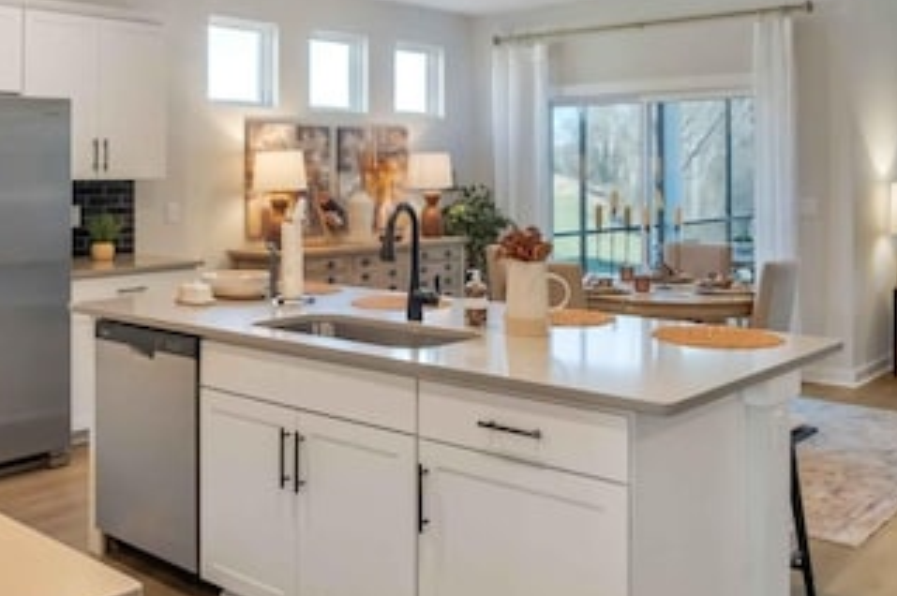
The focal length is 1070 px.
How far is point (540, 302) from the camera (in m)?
2.89
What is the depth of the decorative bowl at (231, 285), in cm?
374.6
